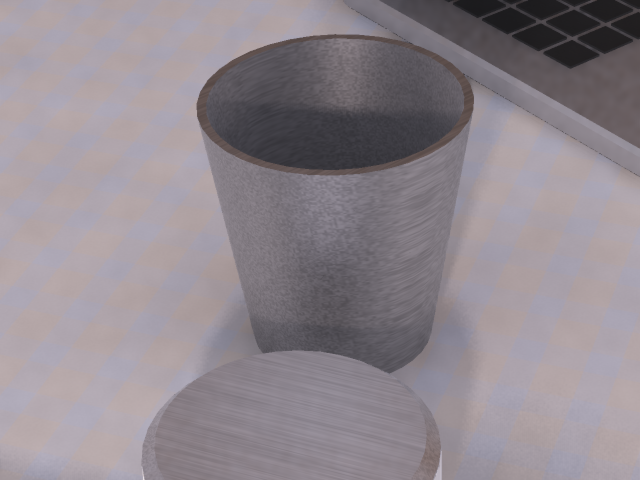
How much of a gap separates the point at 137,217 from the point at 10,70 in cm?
13.1

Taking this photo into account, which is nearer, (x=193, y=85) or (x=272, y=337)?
(x=272, y=337)

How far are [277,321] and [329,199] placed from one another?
0.200 ft

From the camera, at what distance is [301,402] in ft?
1.684

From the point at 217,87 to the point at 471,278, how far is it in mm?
120

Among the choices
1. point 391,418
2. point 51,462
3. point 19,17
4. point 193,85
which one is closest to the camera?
point 391,418

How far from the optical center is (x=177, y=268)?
63.0cm

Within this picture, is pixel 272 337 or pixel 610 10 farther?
pixel 610 10

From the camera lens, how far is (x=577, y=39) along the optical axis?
2.405 ft

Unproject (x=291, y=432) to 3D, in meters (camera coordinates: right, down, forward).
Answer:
(-0.008, 0.055, 0.503)

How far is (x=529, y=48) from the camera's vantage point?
2.390ft

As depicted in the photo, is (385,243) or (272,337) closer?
(385,243)

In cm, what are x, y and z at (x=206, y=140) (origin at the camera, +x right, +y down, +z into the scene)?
(-3.4, -3.0, 53.9)

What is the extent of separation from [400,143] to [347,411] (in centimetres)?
11.7

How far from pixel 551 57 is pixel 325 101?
16.1cm

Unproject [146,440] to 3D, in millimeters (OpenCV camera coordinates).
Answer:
(-50, 57, 506)

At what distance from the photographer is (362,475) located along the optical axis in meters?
0.487

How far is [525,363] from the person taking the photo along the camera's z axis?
0.580m

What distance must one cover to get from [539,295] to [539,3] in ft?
0.630

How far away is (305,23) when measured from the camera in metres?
0.779

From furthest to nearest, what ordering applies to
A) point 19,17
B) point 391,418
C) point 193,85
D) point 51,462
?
1. point 19,17
2. point 193,85
3. point 51,462
4. point 391,418

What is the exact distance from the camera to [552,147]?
68.8cm

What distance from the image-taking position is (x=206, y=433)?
0.504 meters
